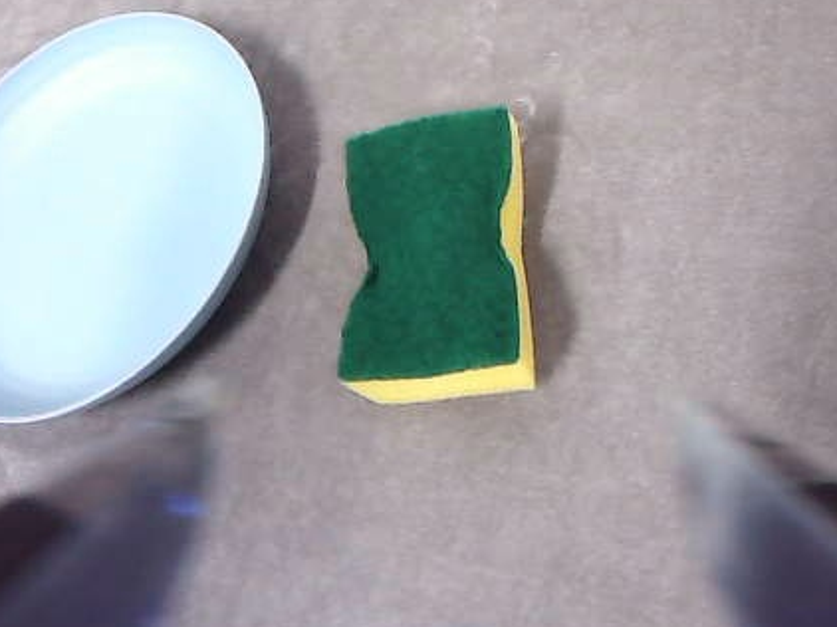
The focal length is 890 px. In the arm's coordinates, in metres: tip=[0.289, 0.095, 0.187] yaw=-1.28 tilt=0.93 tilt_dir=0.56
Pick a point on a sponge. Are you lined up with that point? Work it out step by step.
Sponge: pixel (439, 252)
Where the gripper would land if lowered vertically: (633, 585)
Error right in the picture: about -0.051 m
Error up in the picture: about 0.105 m
Picture right, in the arm's axes = (cos(yaw), sin(yaw)) = (cos(-1.28), sin(-1.28)) = (0.287, -0.958)
Picture up, in the arm's axes = (-sin(yaw), cos(yaw)) = (0.958, 0.287)
Move = error right * picture right + error up * picture up = -0.051 * (0.287, -0.958) + 0.105 * (0.958, 0.287) = (0.086, 0.079) m
New position = tip + move = (0.289, 0.095) + (0.086, 0.079) = (0.375, 0.174) m
Distance to move = sqrt(0.086^2 + 0.079^2) = 0.117 m
Lined up (within 0.02 m)? 0.117 >= 0.02, so no
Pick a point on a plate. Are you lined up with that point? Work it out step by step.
Plate: pixel (88, 215)
Where the gripper would land if lowered vertically: (633, 585)
Error right in the picture: about -0.237 m
Error up in the picture: about 0.172 m
Picture right, in the arm's axes = (cos(yaw), sin(yaw)) = (cos(-1.28), sin(-1.28)) = (0.287, -0.958)
Picture up, in the arm's axes = (-sin(yaw), cos(yaw)) = (0.958, 0.287)
Move = error right * picture right + error up * picture up = -0.237 * (0.287, -0.958) + 0.172 * (0.958, 0.287) = (0.097, 0.276) m
New position = tip + move = (0.289, 0.095) + (0.097, 0.276) = (0.386, 0.371) m
Distance to move = sqrt(0.097^2 + 0.276^2) = 0.293 m
Lined up (within 0.02 m)? 0.293 >= 0.02, so no
